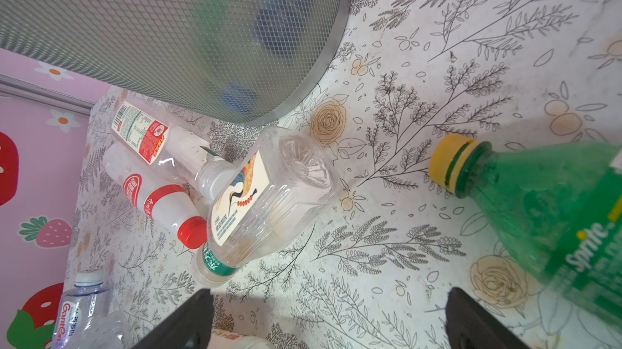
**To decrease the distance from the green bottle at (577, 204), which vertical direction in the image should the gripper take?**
Up

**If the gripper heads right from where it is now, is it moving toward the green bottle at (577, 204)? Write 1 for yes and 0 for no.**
1

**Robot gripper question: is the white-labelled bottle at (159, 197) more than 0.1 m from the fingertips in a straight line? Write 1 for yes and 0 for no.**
1

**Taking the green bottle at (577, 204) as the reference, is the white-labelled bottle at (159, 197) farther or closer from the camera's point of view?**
Farther

